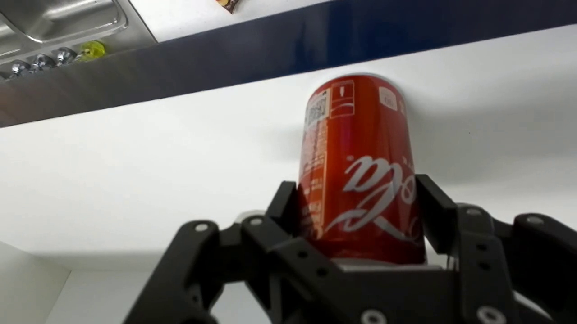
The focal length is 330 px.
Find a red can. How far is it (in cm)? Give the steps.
Pixel: (361, 135)
Edge pixels: (299, 180), (413, 165)
Size in the image = √((413 - 299)² + (180 - 165)²) = 115 px
Real size ≈ 5.2 cm
Depth = focal length · real size / size in the image = 330 · 5.2 / 115 = 14.9 cm
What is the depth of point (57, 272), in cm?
52.0
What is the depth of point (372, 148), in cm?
14.1
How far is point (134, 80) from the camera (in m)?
0.232
